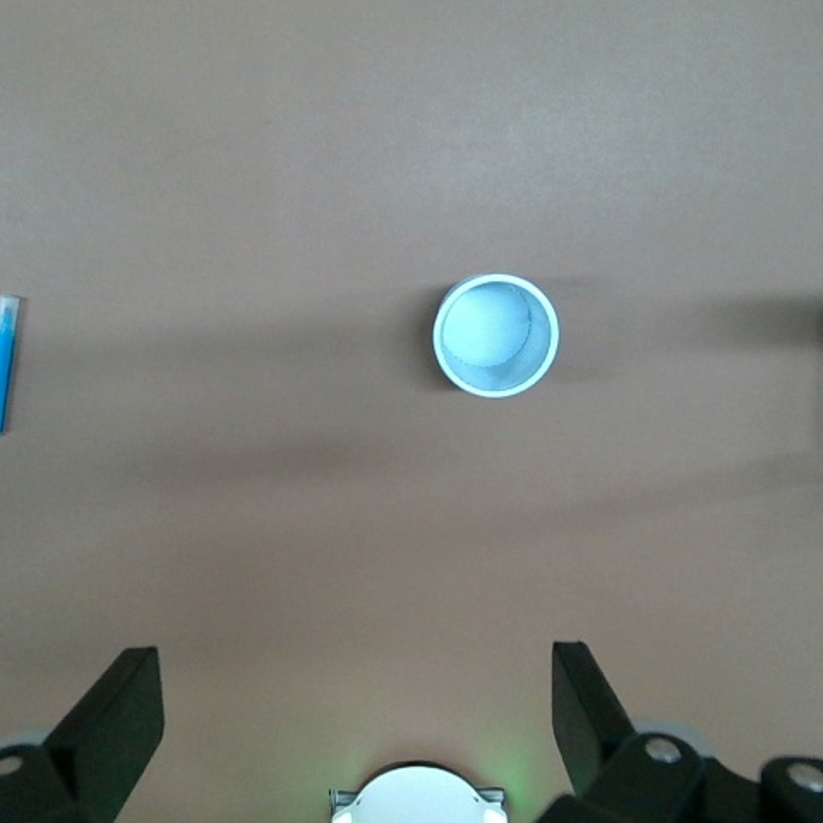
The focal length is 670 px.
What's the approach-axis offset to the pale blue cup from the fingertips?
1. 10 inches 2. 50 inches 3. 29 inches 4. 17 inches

4.

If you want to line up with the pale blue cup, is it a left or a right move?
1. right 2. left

1.

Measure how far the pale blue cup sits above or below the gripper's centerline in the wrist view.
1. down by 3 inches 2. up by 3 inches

2.

